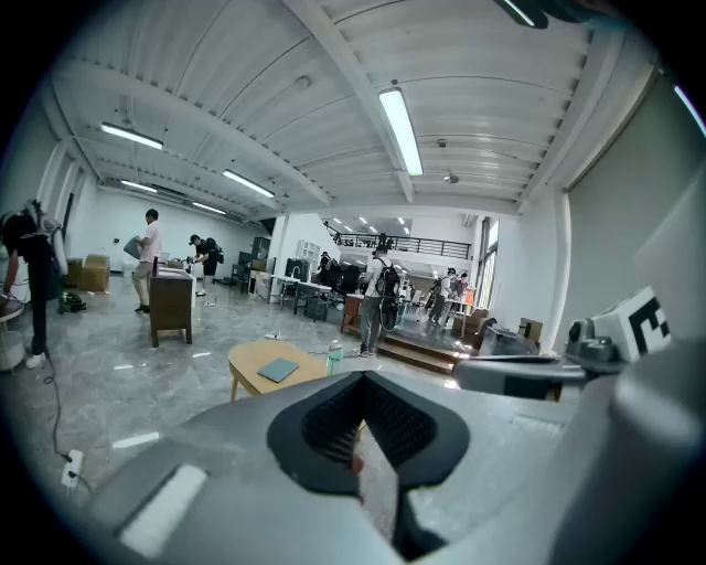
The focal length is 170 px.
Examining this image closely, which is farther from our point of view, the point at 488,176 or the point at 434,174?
the point at 434,174

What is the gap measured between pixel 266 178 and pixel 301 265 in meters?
2.28

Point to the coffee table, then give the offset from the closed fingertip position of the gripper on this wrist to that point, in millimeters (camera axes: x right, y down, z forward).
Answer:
(257, 359), offset (-626, 397, 783)

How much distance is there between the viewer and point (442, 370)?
1953mm

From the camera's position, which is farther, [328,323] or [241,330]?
[328,323]

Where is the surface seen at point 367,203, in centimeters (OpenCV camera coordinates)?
(20.9, -167.9, 314.5)

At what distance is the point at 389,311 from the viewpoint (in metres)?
2.28

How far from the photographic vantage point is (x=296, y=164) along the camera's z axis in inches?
94.83

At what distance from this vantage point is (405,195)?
110.13 inches

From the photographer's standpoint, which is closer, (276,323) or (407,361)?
(407,361)

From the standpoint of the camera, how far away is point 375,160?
2082 mm

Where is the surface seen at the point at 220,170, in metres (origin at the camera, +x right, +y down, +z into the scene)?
(-2.884, -2.444, 2.467)

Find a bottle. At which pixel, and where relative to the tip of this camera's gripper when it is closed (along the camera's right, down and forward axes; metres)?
(334, 356), offset (-0.121, 0.296, 0.675)

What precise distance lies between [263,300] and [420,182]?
4.53m

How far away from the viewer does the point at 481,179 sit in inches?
70.32

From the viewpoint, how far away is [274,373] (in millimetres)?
789

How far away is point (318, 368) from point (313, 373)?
0.07m

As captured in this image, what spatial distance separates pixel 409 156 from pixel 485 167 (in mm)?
1082

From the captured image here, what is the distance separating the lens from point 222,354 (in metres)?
1.40
